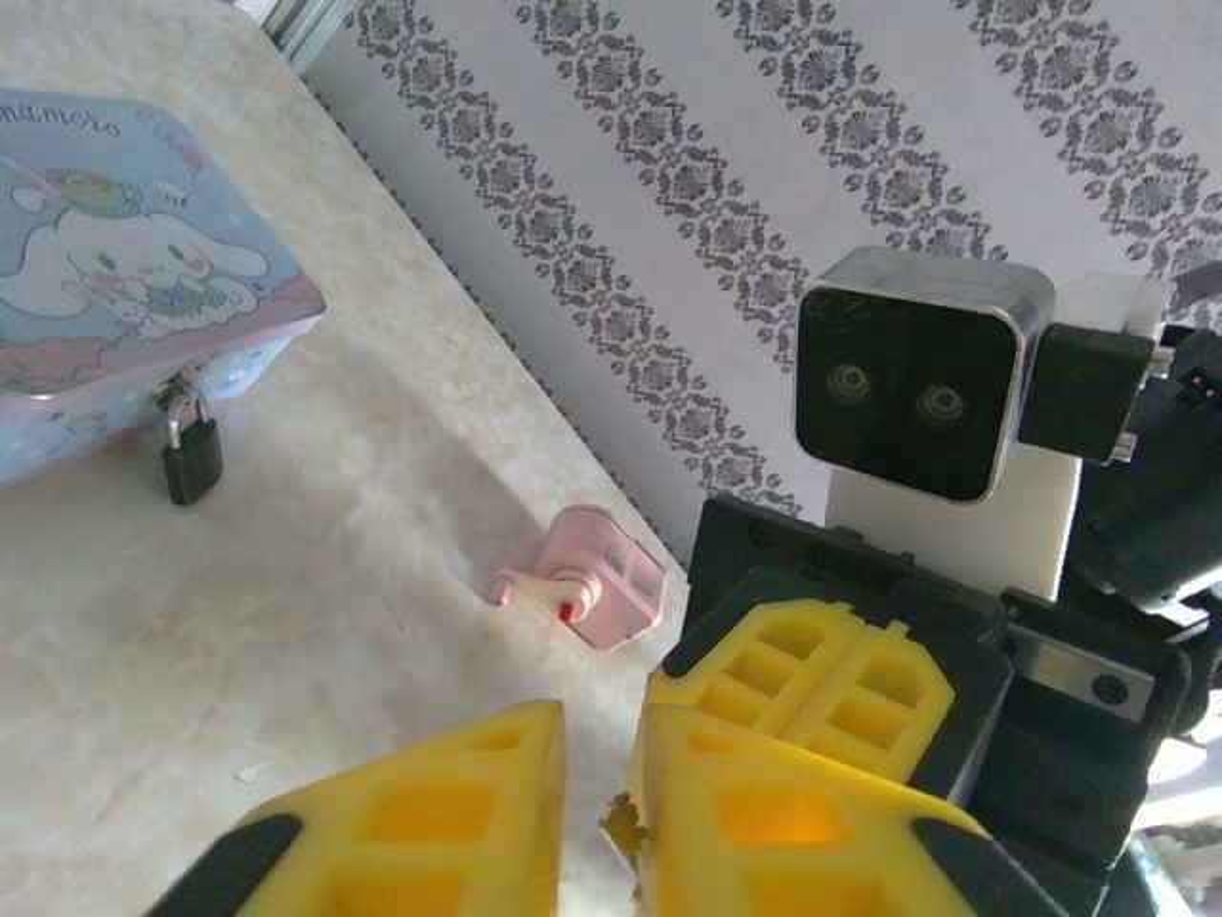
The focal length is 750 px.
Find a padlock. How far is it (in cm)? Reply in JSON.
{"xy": [193, 459], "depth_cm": 33.2}
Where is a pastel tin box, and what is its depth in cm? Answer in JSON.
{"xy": [142, 276], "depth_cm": 29.6}
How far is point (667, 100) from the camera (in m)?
0.649
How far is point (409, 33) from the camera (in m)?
0.697
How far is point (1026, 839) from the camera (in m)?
0.151
